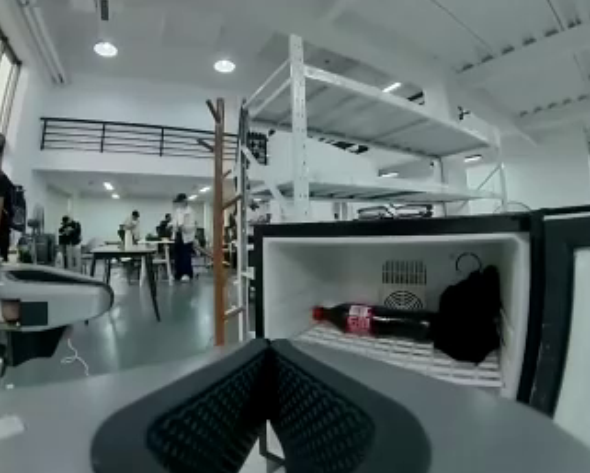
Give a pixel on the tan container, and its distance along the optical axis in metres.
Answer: not visible
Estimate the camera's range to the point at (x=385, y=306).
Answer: 0.52 meters
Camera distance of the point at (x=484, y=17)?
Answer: 1.66 meters
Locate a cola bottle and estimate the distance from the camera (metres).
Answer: (x=377, y=323), 0.50 meters
